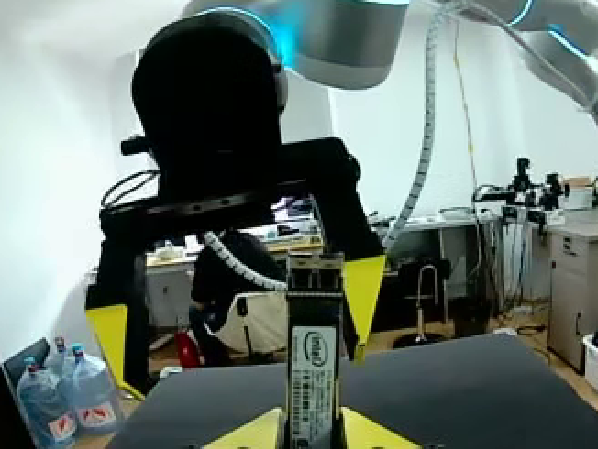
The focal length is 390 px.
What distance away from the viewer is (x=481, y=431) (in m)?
0.386

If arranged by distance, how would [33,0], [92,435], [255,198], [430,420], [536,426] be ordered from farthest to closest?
[33,0]
[92,435]
[430,420]
[536,426]
[255,198]

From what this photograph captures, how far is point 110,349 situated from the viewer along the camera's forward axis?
0.132 m

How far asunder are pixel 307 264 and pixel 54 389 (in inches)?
80.83

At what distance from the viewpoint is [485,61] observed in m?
2.741

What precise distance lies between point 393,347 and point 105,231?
2395mm

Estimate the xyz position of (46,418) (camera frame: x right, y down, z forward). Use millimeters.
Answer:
(-1299, 940, 1466)

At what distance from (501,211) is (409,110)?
1069mm

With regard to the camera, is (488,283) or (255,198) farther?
(488,283)

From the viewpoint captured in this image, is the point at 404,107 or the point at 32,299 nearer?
the point at 32,299

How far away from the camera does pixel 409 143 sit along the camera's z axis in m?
2.901

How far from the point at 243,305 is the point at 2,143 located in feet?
6.195

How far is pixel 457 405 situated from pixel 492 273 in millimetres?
2404

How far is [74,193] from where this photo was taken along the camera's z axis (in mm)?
2608

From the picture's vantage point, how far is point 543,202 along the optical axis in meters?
1.784

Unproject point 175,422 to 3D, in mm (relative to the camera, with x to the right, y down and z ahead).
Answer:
(-194, 299, 515)

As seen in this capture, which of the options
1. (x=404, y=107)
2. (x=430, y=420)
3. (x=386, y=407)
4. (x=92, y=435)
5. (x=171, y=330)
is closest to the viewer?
(x=430, y=420)

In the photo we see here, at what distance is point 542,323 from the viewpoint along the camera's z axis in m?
2.218

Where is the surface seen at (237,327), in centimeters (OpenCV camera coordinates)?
(-28.6, 47.1, 172.5)

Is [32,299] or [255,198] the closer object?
[255,198]

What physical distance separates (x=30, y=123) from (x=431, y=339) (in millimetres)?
3090

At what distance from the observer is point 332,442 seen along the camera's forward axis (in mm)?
98

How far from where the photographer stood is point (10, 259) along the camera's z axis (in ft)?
6.202
